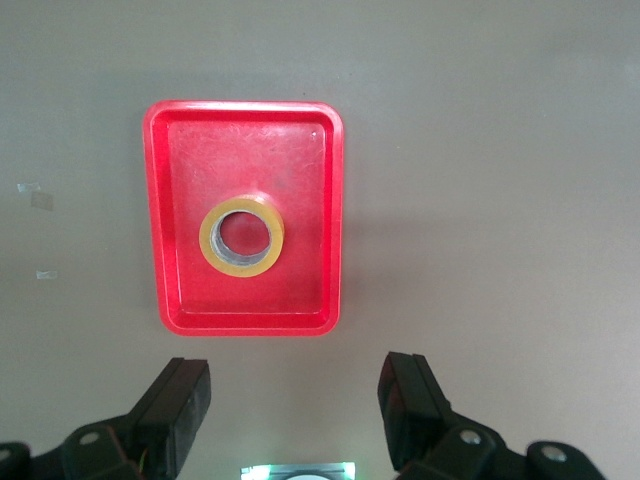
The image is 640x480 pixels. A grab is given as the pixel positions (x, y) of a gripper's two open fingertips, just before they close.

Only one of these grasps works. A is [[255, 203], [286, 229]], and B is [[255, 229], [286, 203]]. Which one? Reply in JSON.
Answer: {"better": "B", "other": "finger_hits_object"}

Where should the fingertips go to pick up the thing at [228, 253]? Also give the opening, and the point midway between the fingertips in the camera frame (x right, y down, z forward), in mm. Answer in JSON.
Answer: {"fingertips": [[207, 205], [230, 223]], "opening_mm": 40, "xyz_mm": [-145, -38, 540]}

